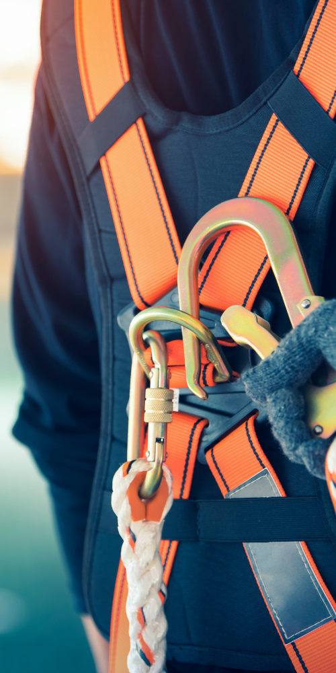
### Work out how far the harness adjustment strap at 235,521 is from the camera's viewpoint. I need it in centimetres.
55.1 cm, roughly.

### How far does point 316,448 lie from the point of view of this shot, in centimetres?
It's 41.4 cm away.

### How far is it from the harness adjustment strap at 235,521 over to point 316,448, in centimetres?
Estimated: 16.9 cm.

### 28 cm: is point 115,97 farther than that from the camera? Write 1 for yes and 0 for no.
1

